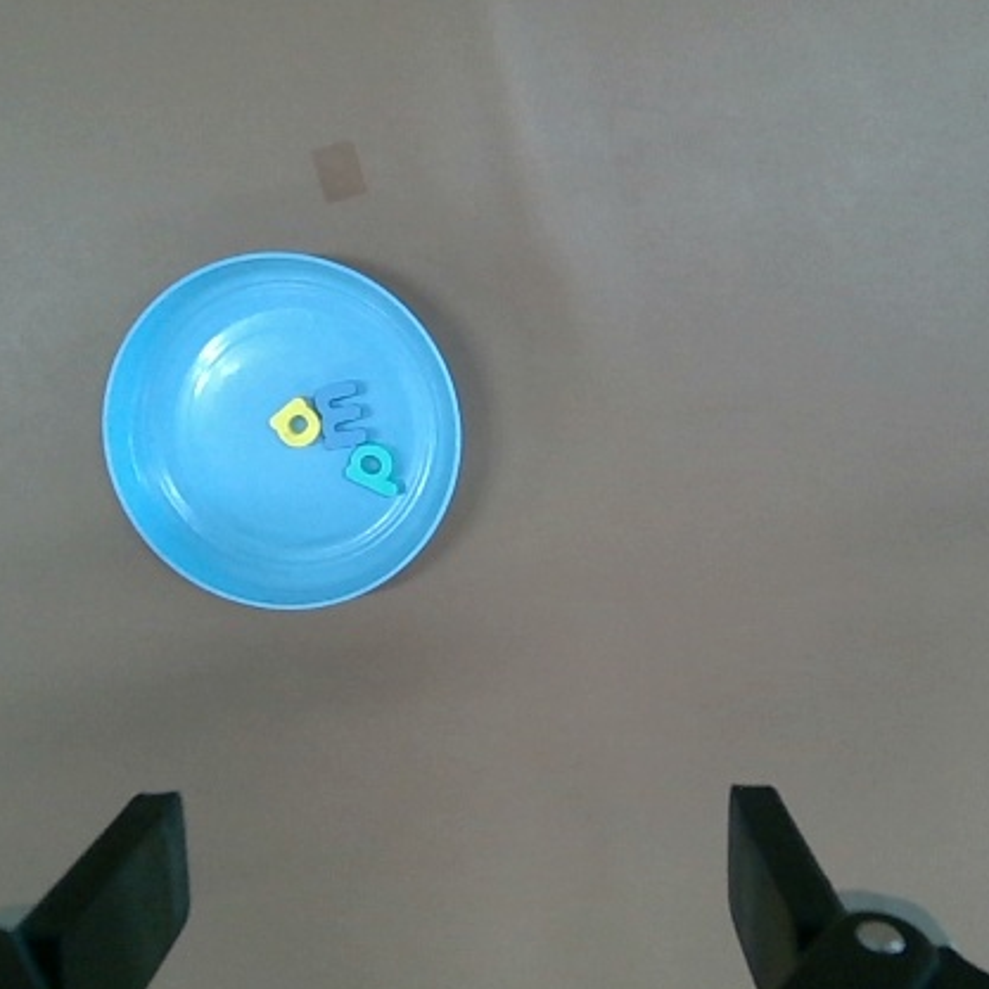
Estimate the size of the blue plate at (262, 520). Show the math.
Actual span ≈ 19.7 cm
Opposite edges: (154, 303), (409, 558)
Span in pixels = sqrt((409 - 154)^2 + (558 - 303)^2) = 361 px
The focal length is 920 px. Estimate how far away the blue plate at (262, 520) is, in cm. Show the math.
Distance = focal length * actual span / span in pixels = 920 * 19.7 / 361 = 50.2 cm
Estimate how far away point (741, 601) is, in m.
0.544
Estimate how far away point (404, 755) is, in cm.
56.1
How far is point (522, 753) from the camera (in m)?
0.561
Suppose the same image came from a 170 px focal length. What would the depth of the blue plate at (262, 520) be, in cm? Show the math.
Distance = focal length * actual span / span in pixels = 170 * 19.7 / 361 = 9.3 cm
